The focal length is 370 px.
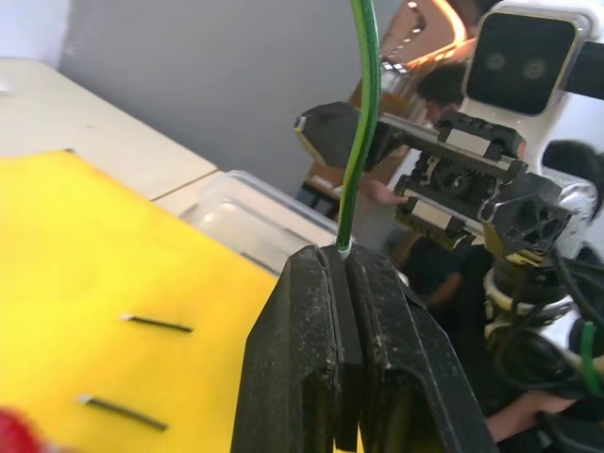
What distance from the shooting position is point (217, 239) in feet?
1.439

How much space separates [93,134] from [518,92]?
0.544 m

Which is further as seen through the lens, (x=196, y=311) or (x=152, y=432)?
(x=196, y=311)

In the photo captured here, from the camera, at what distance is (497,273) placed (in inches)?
12.09

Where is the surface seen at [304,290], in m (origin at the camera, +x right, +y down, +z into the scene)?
(0.001, 0.012, 0.069)

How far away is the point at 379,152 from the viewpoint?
7.27 inches

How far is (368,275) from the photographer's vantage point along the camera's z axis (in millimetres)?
74

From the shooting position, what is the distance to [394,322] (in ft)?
0.209

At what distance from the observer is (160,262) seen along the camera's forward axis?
350mm

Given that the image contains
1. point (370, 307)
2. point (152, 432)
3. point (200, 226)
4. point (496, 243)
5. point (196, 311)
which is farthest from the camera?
point (200, 226)

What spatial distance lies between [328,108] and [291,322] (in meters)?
0.129

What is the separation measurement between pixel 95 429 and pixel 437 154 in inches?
9.11

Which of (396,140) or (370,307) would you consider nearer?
(370,307)

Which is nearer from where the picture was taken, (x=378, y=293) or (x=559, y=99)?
(x=378, y=293)

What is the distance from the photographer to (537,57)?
159 millimetres

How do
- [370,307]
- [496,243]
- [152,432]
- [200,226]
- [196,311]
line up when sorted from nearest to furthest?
[370,307] → [496,243] → [152,432] → [196,311] → [200,226]

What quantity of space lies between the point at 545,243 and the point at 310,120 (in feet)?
0.374

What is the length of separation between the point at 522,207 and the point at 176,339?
248mm

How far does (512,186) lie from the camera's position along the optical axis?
14.9 cm

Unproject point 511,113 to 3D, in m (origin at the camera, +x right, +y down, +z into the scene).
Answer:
(0.100, -0.053, 0.172)

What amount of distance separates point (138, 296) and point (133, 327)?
3.3 centimetres

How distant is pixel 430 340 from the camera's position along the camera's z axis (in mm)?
64

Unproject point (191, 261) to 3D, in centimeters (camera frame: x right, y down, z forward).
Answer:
(-10.6, 3.6, 37.1)
